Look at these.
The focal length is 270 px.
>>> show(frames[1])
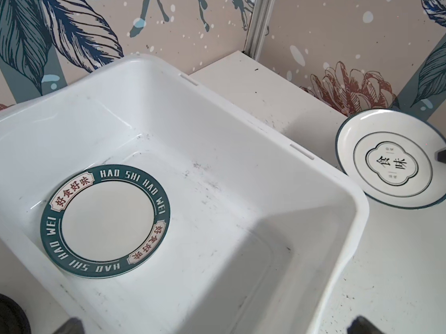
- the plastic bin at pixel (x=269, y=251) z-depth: 43.5 cm
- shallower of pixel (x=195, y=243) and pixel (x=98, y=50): pixel (x=195, y=243)
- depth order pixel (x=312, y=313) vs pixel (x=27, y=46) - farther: pixel (x=27, y=46)
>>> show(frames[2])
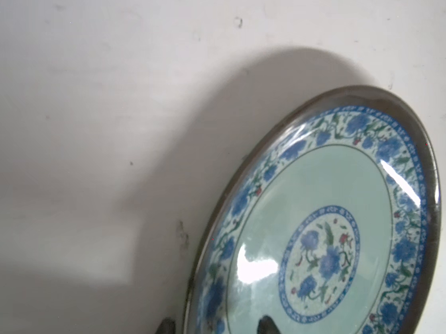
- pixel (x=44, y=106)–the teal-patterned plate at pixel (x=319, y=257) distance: 11.8 cm
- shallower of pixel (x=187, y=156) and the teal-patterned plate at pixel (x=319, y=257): pixel (x=187, y=156)
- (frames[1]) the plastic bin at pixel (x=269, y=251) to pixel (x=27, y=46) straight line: 47.4 cm
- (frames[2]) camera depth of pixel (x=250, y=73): 9.6 cm
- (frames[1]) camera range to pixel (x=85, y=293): 33.7 cm
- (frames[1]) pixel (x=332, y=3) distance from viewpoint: 67.3 cm
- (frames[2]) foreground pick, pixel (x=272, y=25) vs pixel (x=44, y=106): pixel (x=44, y=106)
